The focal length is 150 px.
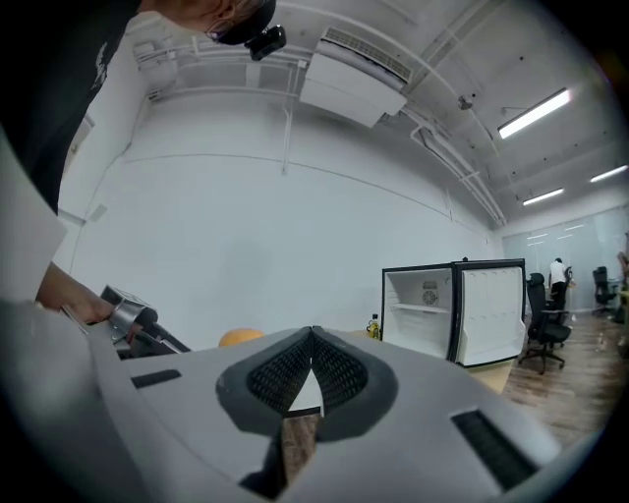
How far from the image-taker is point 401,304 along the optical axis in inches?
31.31

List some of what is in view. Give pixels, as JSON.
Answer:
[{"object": "wall air conditioner", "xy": [354, 79]}]

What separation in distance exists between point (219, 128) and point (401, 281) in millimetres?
1943

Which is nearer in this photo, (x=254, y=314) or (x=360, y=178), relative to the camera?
(x=254, y=314)

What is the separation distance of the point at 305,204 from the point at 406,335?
1150 millimetres

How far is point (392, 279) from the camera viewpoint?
810mm

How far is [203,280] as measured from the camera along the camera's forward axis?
81.5 cm

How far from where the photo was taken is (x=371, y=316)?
1.123 m

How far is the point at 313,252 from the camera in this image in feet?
3.478

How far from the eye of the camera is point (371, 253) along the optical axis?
121.2cm

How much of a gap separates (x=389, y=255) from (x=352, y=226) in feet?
1.494

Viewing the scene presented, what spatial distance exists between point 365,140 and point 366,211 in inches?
38.91

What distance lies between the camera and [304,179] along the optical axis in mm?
1140

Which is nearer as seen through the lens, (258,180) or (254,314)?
(254,314)

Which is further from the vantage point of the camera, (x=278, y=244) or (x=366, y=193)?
(x=366, y=193)

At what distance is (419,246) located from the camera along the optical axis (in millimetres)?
1433

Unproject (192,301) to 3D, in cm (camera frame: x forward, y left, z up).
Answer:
(77.1, 78.3, -31.4)

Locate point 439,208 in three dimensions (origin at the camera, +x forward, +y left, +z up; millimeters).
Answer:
(1729, -1823, 633)
